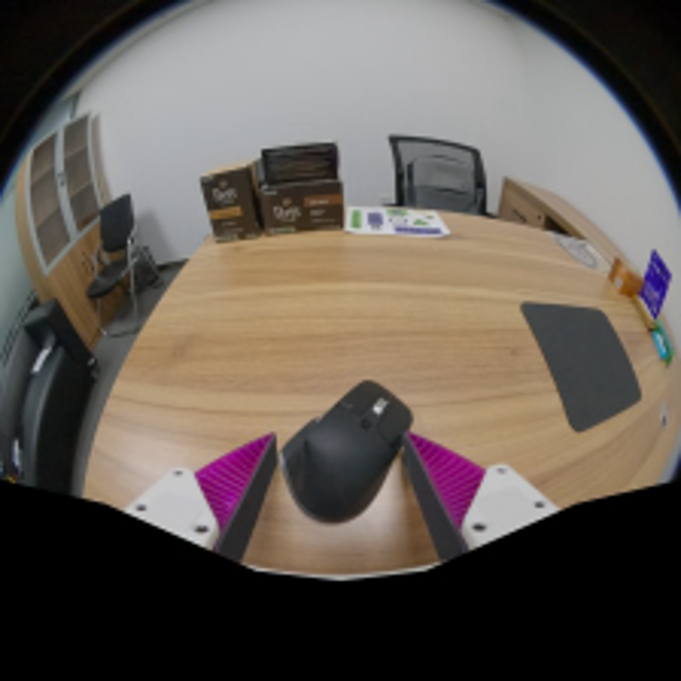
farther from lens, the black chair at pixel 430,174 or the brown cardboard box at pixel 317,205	the black chair
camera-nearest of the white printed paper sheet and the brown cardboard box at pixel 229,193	the brown cardboard box
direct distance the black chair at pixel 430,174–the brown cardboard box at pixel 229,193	73.7 centimetres
